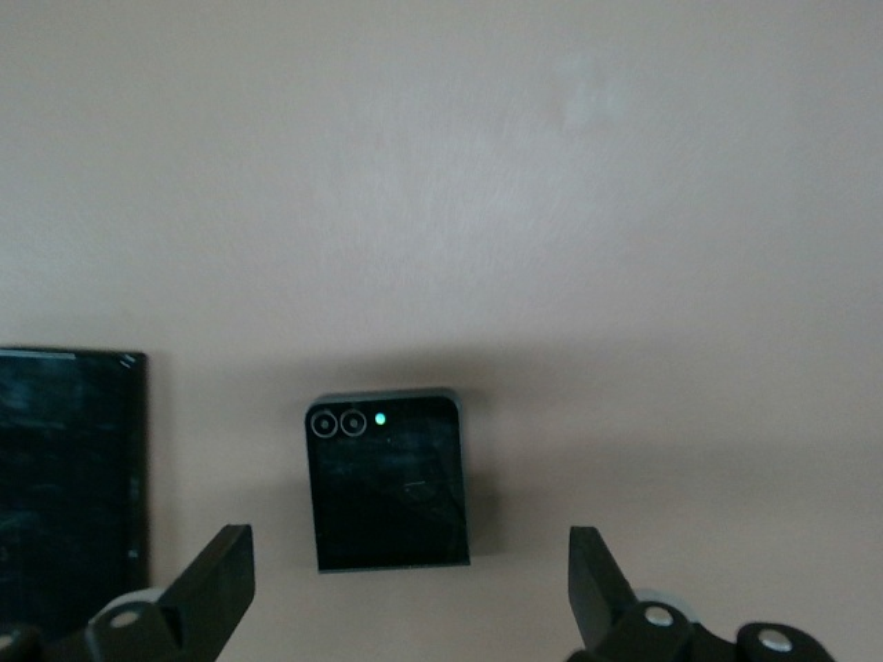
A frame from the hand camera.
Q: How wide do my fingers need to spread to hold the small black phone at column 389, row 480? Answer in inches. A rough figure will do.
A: 3 in
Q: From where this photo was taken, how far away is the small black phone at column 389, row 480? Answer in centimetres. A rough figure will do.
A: 24 cm
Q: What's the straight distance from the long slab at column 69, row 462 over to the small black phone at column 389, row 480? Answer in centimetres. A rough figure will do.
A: 15 cm
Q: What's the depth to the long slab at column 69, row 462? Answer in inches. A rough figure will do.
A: 10 in
